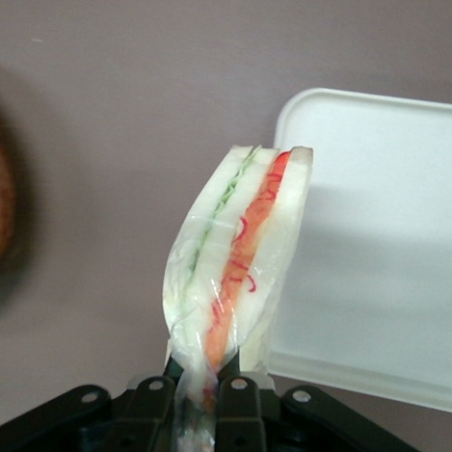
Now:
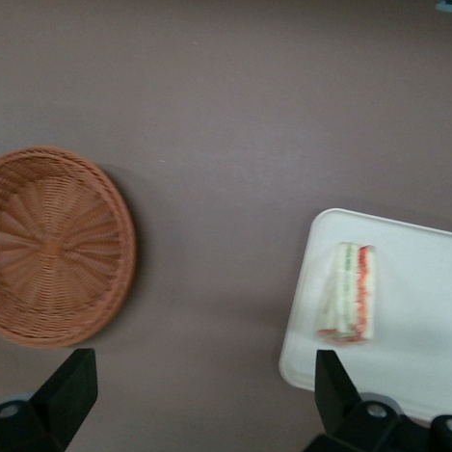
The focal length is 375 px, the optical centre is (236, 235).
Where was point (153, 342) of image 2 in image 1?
[64, 318]
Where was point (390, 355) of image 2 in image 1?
[412, 321]
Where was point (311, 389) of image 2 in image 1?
[292, 377]
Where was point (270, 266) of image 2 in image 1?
hidden
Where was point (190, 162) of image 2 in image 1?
[75, 34]
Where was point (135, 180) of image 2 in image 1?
out of view
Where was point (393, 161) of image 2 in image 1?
out of view
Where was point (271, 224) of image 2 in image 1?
[213, 126]
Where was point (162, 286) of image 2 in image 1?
[63, 238]
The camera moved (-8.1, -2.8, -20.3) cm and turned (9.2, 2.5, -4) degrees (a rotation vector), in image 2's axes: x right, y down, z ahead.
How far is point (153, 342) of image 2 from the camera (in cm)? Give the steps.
Match in image 1: (64, 318)
Lens distortion: small
Without the rotation = (64, 318) rotated by (-9.2, -2.5, 4) degrees = (27, 373)
Disparity in x = 27 - 153 = -126 px
Pixels from centre = 27 - 236 = -209 px
Depth = (focal length × move right - pixels from centre × move ahead) / disparity = (375 × (-8.1) - (-209) × (-20.3)) / (-126) = (-3037.5 - 4242.7) / (-126) = -7280.2 / (-126) = 57.8 cm
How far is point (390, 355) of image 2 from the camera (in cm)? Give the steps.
Match in image 1: (412, 321)
Lens distortion: small
Without the rotation = (412, 321) rotated by (-9.2, -2.5, 4) degrees = (393, 397)
Disparity in y = 397 - 355 = 42 px
Pixels from centre = 397 - 235 = 162 px
Depth = (focal length × move down - pixels from centre × move ahead) / disparity = (375 × (-2.8) - 162 × (-20.3)) / 42 = (-1050 - (-3288.6)) / 42 = 2238.6 / 42 = 53.3 cm
